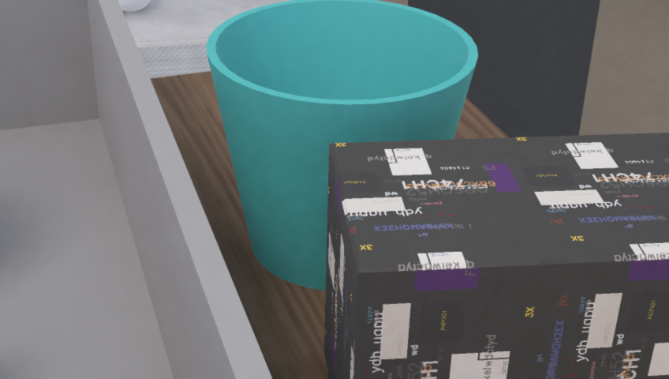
Q: Which of these two is further from the camera: point <238, 12>, the cup at <304, 128>?
A: Point <238, 12>.
Q: distance camera point <360, 226>
A rough figure will do.
A: I'd estimate 25 cm.
Q: Between the cup at <304, 128> and point <360, 226>, what's the distance? A rough figure will do.
A: I get 7 cm.
Q: Please report the distance between the lens and point <432, 45>. A rough figure will do.
A: It's 37 cm away.
